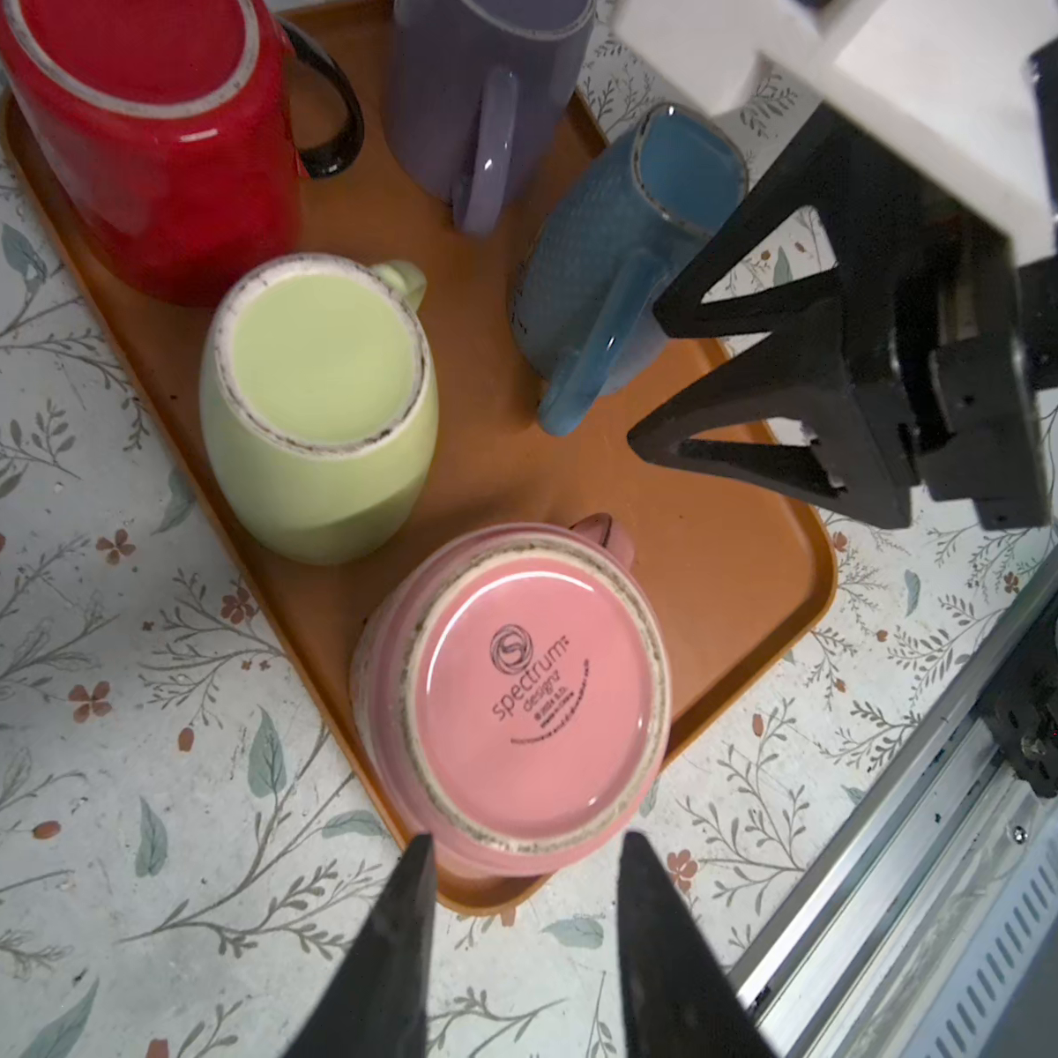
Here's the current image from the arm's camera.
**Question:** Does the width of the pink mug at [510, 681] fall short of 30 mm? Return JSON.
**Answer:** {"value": false}

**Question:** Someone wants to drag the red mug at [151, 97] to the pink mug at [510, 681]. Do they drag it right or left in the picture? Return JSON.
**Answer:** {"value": "right"}

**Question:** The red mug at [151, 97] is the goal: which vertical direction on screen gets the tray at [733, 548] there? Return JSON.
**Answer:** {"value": "up"}

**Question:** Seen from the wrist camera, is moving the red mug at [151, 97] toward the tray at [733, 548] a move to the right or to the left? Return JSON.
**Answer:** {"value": "right"}

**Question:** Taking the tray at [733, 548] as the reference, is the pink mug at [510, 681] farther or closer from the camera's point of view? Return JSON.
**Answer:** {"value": "closer"}

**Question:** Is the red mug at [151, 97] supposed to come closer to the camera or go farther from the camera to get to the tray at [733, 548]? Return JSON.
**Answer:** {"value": "farther"}

